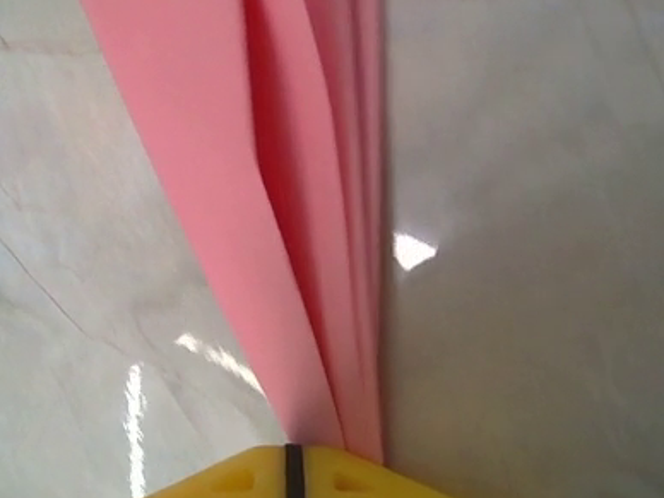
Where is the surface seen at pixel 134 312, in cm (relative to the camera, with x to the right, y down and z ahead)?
(-3.2, 1.0, 10.8)

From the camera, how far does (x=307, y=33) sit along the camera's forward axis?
0.223 ft

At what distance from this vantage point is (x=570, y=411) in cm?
7.0

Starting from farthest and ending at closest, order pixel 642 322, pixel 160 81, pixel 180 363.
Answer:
pixel 180 363, pixel 160 81, pixel 642 322

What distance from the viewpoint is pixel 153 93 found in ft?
0.28

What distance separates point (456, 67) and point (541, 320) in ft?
0.09

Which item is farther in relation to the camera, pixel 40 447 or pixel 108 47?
pixel 40 447

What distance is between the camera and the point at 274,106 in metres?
0.07

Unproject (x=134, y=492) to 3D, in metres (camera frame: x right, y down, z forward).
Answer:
(-0.039, 0.048, 0.130)

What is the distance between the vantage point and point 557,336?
6.8cm

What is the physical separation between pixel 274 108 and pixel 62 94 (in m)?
0.04

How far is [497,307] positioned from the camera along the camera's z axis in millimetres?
70

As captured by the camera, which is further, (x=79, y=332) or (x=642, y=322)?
(x=79, y=332)

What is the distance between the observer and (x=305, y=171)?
0.07 m

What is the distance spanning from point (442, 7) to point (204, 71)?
0.03 meters

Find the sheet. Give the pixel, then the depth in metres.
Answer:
(192,77), 0.079 metres

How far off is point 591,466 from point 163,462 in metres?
0.08

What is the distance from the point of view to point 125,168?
0.10 metres
